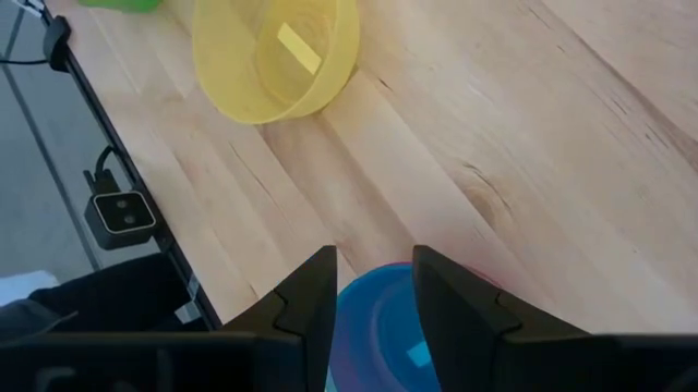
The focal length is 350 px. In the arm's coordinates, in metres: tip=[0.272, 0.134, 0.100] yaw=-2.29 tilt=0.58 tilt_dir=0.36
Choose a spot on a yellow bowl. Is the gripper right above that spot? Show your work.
Yellow bowl: pixel (275, 45)
Spot straight below the gripper: (461, 214)
Offset right in the picture ≈ -0.138 m
Offset up in the picture ≈ 0.116 m
Picture right, in the arm's axes = (cos(yaw), sin(yaw)) = (cos(-2.29), sin(-2.29)) = (-0.659, -0.752)
Picture up, in the arm's axes = (-sin(yaw), cos(yaw)) = (0.752, -0.659)
Move = offset right * picture right + offset up * picture up = -0.138 * (-0.659, -0.752) + 0.116 * (0.752, -0.659) = (0.178, 0.027) m
Target = tip + move = (0.272, 0.134) + (0.178, 0.027) = (0.450, 0.161) m
Length of the move = sqrt(0.178^2 + 0.027^2) = 0.180 m
Lined up (within 0.02 m)? 0.180 >= 0.02, so no
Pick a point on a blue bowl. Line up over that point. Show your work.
Blue bowl: pixel (378, 357)
Spot straight below the gripper: (461, 214)
Offset right in the picture ≈ -0.046 m
Offset up in the picture ≈ -0.095 m
Picture right, in the arm's axes = (cos(yaw), sin(yaw)) = (cos(-2.29), sin(-2.29)) = (-0.659, -0.752)
Picture up, in the arm's axes = (-sin(yaw), cos(yaw)) = (0.752, -0.659)
Move = offset right * picture right + offset up * picture up = -0.046 * (-0.659, -0.752) + (-0.095) * (0.752, -0.659) = (-0.041, 0.097) m
Target = tip + move = (0.272, 0.134) + (-0.041, 0.097) = (0.231, 0.231) m
Length of the move = sqrt((-0.041)^2 + 0.097^2) = 0.105 m
Lined up before moving (within 0.02 m)? 0.105 >= 0.02, so no
